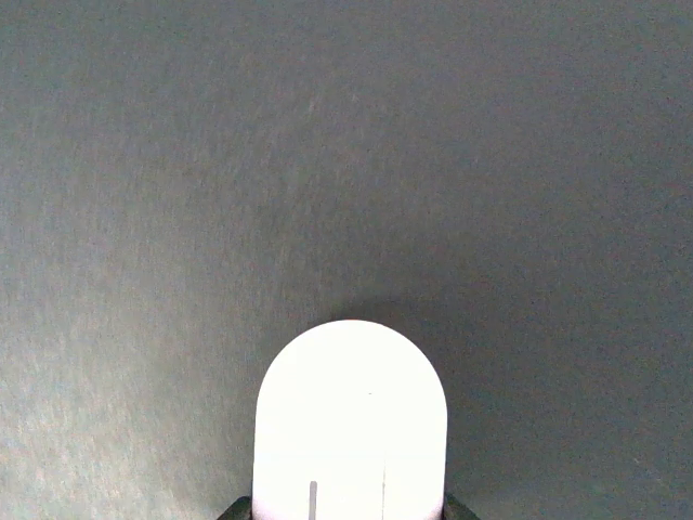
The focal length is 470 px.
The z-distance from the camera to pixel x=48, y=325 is 11 cm.
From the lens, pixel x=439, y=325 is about 11 cm away.
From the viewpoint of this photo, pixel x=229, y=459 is 11 cm away.
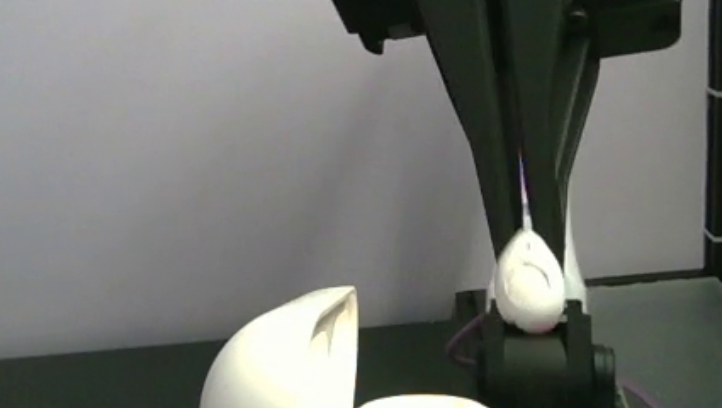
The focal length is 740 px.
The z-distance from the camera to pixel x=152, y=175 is 80 cm.
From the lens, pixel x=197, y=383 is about 74 cm away.
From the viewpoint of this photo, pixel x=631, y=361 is 67 cm away.
